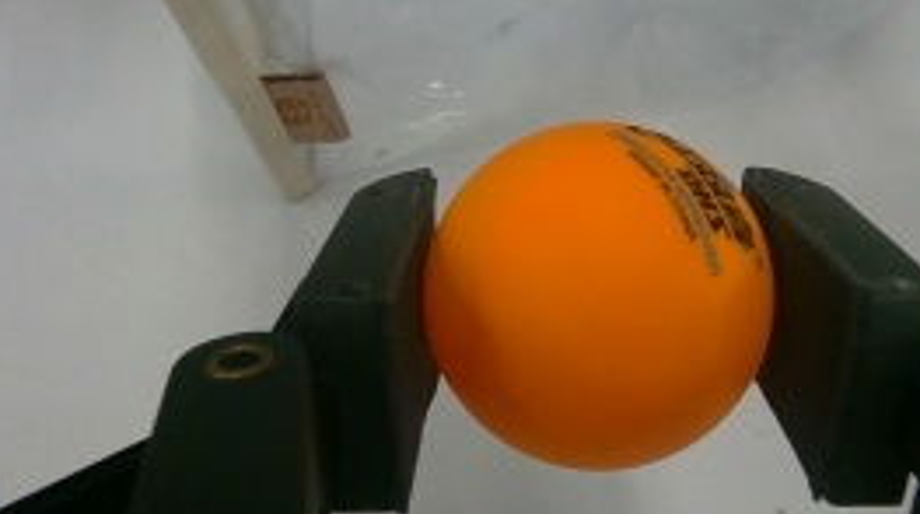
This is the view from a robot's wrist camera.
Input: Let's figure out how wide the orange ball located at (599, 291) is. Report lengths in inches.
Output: 1.6
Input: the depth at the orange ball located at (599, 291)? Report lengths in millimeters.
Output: 82
